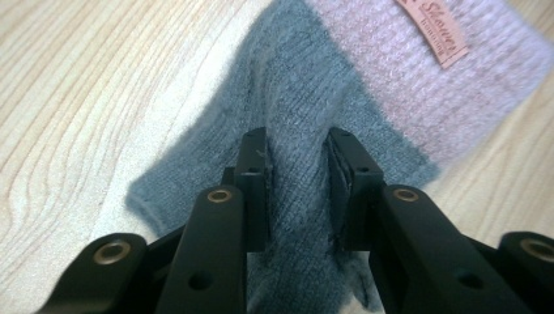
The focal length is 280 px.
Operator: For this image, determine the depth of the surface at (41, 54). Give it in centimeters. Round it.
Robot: The camera is 12 centimeters from the surface at (41, 54).
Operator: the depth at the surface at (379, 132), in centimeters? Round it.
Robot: Maybe 12 centimeters.
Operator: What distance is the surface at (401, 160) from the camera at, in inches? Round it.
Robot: Looks like 4 inches.
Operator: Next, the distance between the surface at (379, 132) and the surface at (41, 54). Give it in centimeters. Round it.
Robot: It comes to 15 centimeters.
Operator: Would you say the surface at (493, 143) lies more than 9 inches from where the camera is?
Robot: no
